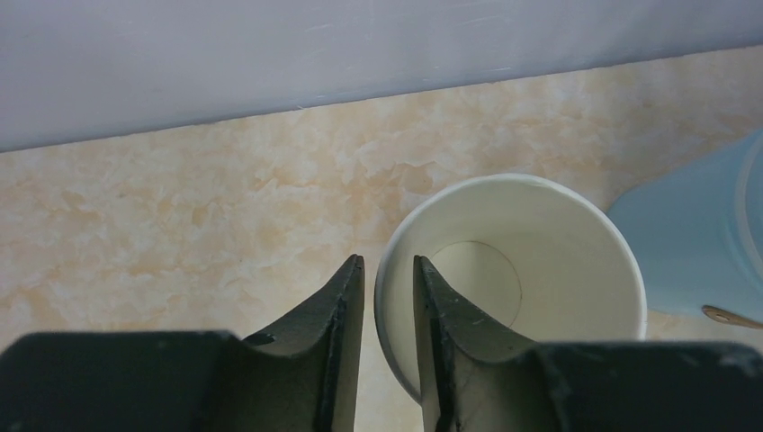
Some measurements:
* **the cup @ (x=523, y=245) lateral offset:** right 6 centimeters
